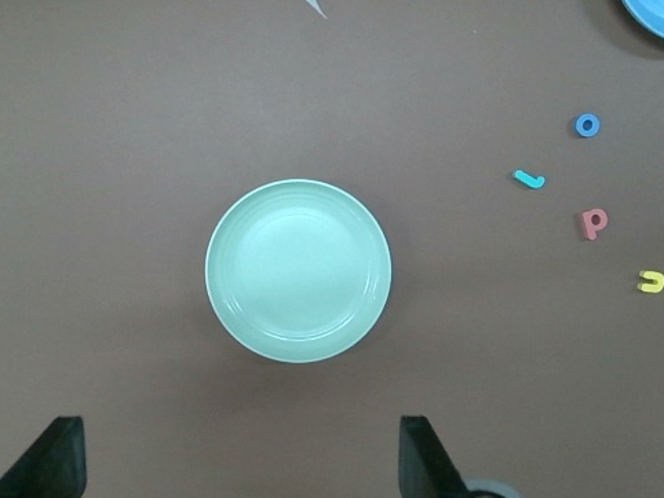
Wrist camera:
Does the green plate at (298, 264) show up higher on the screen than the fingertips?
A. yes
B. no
A
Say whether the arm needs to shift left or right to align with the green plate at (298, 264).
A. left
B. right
B
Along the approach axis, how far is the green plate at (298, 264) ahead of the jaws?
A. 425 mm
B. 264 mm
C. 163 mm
A
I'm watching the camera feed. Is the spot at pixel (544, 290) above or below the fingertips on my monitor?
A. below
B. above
B
